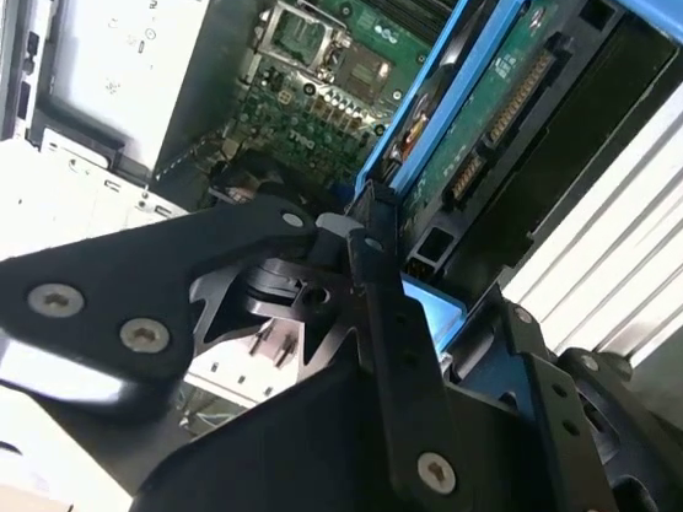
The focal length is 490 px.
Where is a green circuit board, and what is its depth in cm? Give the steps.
Pixel: (482, 109)
Opposite edges: (404, 233), (551, 0)
Size in pixels = √((551 - 404)² + (233 - 0)²) = 275 px
True size ≈ 6.7 cm
Distance = focal length × true size / size in pixels = 490 × 6.7 / 275 = 11.9 cm
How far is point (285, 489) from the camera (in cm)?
6.0
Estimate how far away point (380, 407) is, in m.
0.070
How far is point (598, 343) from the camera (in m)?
0.591
